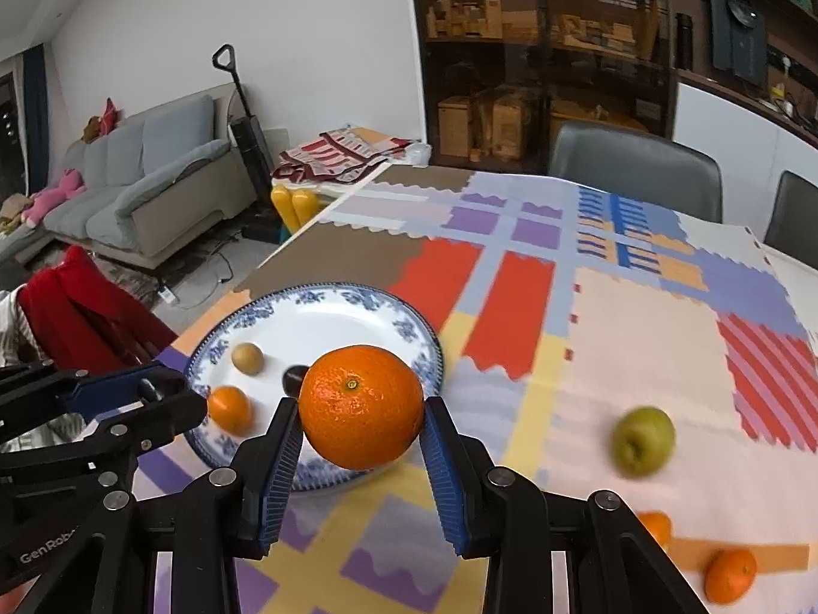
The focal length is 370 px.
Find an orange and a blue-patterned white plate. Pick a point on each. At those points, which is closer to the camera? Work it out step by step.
Orange: pixel (360, 399), depth ~ 10.2 cm
Blue-patterned white plate: pixel (306, 320), depth ~ 35.0 cm
Comparison: 10.2 < 35.0
Closer: orange
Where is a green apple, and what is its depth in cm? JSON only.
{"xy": [643, 437], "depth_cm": 16.9}
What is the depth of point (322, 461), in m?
0.23
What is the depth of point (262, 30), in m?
1.47
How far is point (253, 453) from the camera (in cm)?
8.5
